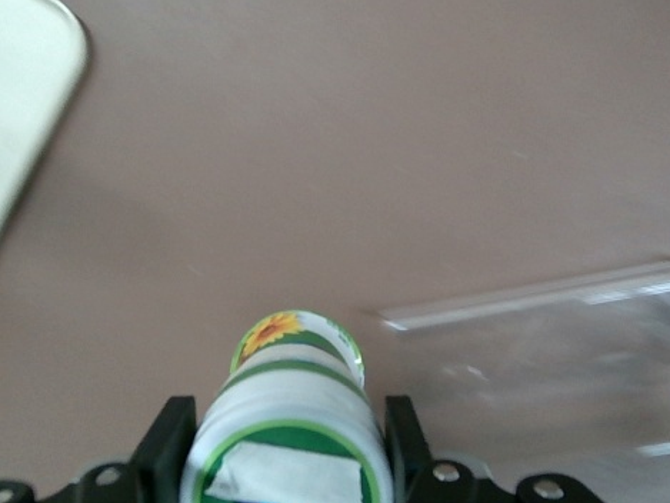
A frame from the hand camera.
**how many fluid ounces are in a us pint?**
there are 16 fluid ounces in a us pint.

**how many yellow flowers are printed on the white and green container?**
there's one yellow flower on it.

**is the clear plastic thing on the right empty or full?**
it looks empty

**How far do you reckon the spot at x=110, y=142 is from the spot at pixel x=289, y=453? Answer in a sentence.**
My estimate is 324 millimetres.

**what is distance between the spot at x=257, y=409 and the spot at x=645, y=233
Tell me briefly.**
About 370 millimetres, straight-line.

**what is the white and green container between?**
the two black gripper fingers

